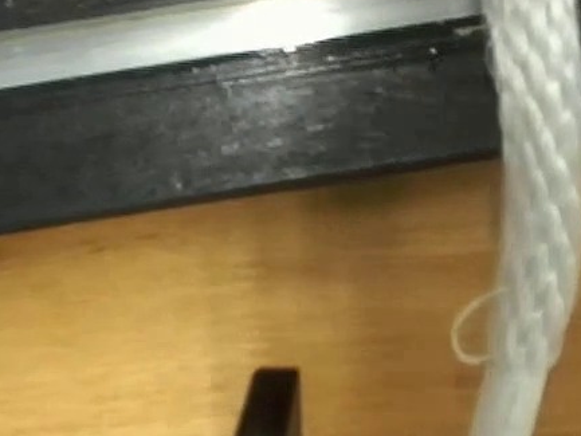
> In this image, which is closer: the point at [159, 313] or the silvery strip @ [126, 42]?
the silvery strip @ [126, 42]
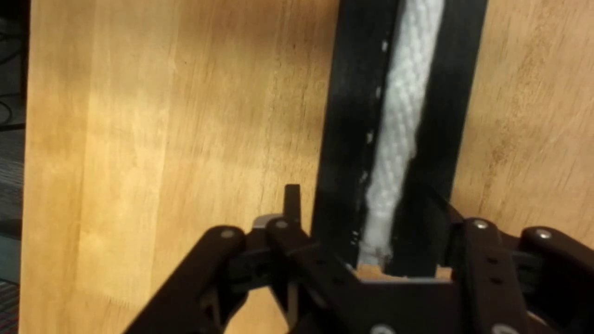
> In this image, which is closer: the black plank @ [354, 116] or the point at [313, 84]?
the black plank @ [354, 116]
